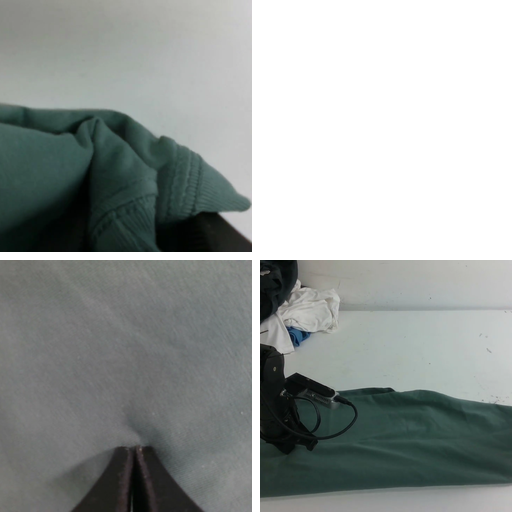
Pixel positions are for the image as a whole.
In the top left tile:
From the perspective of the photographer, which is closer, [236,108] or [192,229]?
[192,229]

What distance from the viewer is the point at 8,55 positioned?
0.335 feet

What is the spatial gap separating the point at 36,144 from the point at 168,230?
0.046 m

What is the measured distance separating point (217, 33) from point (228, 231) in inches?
2.41

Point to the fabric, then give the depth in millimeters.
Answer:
[184, 181], 91 millimeters

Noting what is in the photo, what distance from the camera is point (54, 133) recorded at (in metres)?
0.104

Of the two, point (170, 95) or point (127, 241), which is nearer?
point (127, 241)

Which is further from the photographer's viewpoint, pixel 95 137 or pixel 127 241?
pixel 95 137

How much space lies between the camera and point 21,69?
0.104 meters

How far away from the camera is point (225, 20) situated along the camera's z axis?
10.2cm

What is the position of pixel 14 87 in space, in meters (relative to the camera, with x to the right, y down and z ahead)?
(-0.037, -0.013, 0.106)

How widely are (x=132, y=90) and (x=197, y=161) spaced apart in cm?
3.2

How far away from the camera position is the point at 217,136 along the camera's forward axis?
0.114 metres

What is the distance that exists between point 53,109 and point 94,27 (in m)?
0.029

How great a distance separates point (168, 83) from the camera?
0.353ft

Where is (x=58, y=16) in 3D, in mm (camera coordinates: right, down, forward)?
(-21, -34, 99)

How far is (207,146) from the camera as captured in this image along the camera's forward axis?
0.379 feet

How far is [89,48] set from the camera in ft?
0.337
